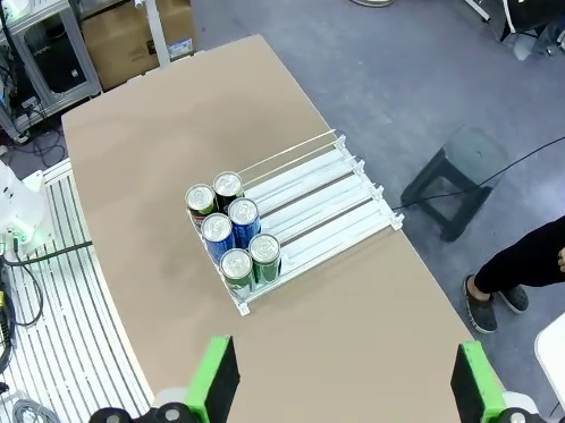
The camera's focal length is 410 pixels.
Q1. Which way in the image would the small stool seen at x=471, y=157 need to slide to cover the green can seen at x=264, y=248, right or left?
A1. left

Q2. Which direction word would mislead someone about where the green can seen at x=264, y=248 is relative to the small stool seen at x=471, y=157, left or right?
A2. right

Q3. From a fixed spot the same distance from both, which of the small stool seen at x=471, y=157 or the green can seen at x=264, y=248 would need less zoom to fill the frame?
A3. the small stool

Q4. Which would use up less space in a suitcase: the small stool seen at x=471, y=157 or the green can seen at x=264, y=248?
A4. the green can

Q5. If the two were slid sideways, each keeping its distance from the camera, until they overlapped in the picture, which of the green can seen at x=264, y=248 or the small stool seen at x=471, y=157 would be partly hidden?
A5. the small stool

